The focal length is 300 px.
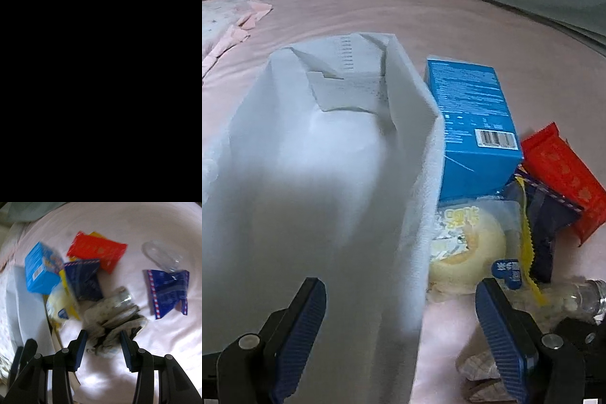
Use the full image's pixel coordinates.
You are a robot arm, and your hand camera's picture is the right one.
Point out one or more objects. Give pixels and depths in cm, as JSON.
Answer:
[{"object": "white bag", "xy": [320, 182], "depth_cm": 24.9}]

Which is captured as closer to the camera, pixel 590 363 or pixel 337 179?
pixel 590 363

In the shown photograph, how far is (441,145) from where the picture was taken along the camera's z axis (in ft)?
0.511

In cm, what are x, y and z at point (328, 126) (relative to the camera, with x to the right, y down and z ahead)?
(-7.3, -7.5, 27.9)

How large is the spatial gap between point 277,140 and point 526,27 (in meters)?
0.437

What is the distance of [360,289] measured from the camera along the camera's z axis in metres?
0.206

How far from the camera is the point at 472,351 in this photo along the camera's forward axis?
19.0 centimetres

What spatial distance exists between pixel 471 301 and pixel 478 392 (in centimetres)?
6.9

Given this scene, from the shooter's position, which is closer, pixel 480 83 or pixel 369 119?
pixel 480 83

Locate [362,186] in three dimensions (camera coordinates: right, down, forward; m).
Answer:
(-0.035, -0.012, 0.246)

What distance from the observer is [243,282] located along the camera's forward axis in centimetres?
19.7

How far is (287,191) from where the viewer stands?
0.242 metres

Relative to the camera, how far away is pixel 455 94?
0.208 m

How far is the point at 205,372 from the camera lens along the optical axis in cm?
5.9

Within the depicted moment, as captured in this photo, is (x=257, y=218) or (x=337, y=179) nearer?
(x=257, y=218)

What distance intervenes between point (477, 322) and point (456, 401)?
6.1 centimetres

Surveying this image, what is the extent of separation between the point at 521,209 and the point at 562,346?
0.479 ft

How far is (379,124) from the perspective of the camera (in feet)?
0.913
